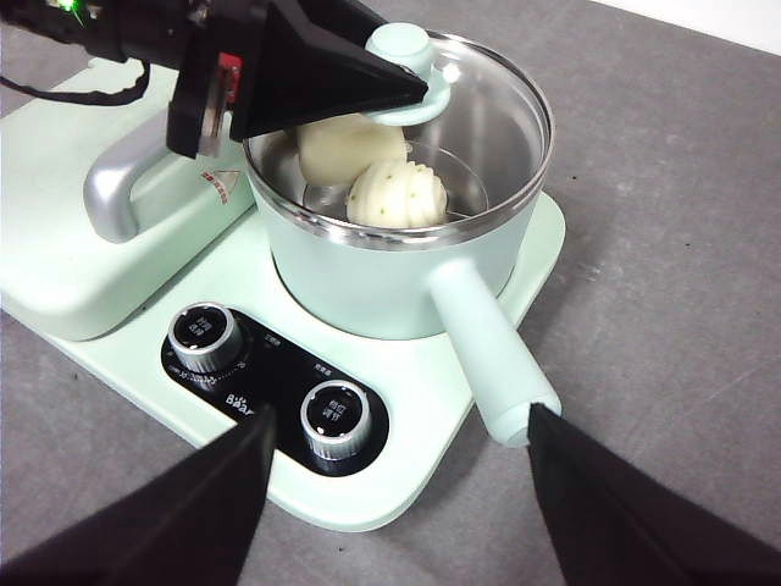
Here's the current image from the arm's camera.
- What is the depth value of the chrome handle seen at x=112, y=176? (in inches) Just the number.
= 11.0
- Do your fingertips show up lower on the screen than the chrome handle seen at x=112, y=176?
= yes
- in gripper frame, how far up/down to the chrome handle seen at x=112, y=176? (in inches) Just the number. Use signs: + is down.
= -1.0
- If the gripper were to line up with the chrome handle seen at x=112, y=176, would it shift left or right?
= left
